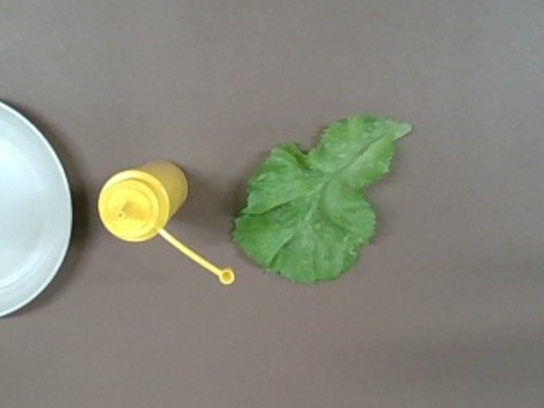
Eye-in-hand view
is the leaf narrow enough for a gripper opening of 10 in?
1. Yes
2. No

1

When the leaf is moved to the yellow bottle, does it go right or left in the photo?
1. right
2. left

2

